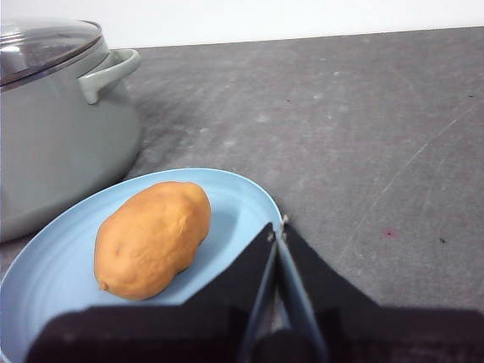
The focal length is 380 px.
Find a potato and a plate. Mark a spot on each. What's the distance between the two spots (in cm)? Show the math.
Potato: pixel (147, 242), depth ≈ 24.5 cm
Plate: pixel (49, 282), depth ≈ 28.8 cm
Difference in the image plane ≈ 9.6 cm
Depth difference = 28.8 - 24.5 = 4.3 cm
Distance = √(difference in the image plane² + depth difference²) = √(9.6² + 4.3²) = 10.5 cm
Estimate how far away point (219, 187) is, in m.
0.350
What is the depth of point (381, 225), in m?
0.300
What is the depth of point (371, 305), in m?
0.080
